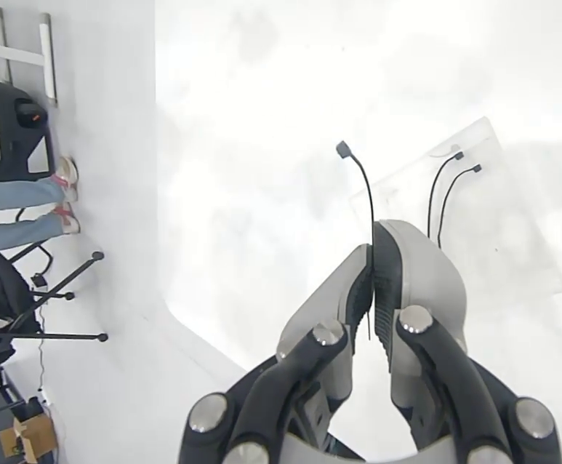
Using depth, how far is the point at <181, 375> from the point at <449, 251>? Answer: 2.20 meters.
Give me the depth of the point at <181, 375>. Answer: 2.12 meters.
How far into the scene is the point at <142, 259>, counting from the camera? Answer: 2.17 meters.
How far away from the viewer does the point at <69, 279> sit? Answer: 2.63 meters.
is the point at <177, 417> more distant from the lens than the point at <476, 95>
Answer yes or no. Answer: Yes.
